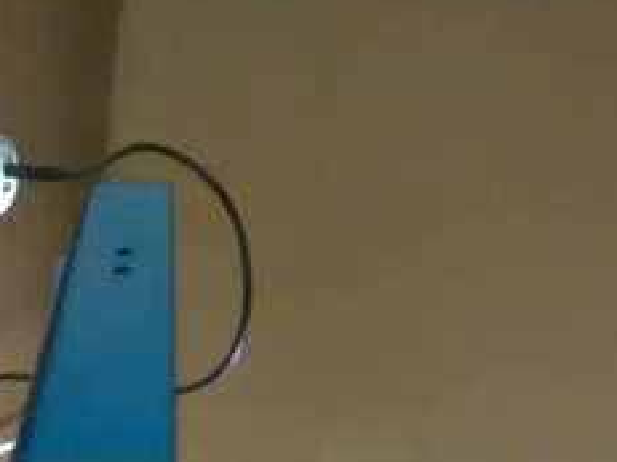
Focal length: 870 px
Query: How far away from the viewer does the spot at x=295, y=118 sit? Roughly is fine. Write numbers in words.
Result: Eighty-one centimetres.
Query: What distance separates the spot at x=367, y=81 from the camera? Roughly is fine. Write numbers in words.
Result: Eighty centimetres.
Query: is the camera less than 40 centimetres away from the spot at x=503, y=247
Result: No.
